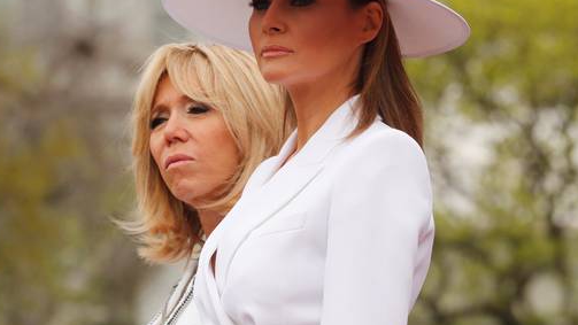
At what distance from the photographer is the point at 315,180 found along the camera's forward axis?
596 cm

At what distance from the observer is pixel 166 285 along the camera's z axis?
135 feet

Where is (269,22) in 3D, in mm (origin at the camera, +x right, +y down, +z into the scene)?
(-32, -229, 6109)

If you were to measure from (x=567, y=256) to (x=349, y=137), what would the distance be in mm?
27186

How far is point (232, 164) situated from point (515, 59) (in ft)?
80.8

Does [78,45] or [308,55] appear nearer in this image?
[308,55]

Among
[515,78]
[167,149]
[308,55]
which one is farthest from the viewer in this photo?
[515,78]

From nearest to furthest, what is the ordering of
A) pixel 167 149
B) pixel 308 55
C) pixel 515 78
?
pixel 308 55 → pixel 167 149 → pixel 515 78

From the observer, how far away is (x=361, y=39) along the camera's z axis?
608 cm

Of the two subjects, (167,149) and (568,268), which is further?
(568,268)

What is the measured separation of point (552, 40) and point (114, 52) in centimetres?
600

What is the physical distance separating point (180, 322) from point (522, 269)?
82.8 feet

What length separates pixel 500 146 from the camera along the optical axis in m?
33.1

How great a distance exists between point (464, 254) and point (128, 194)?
10.1 ft

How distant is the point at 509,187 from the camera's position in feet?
109

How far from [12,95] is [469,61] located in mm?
4653

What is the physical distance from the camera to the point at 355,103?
606 centimetres

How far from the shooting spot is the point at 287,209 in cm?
595

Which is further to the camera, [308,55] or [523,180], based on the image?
[523,180]

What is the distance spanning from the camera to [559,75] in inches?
1294

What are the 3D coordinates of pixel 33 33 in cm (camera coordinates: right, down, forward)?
(-255, -129, 3736)

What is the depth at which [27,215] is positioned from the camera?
3545 centimetres

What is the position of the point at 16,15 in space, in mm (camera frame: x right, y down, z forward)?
(-2826, -1526, 38760)
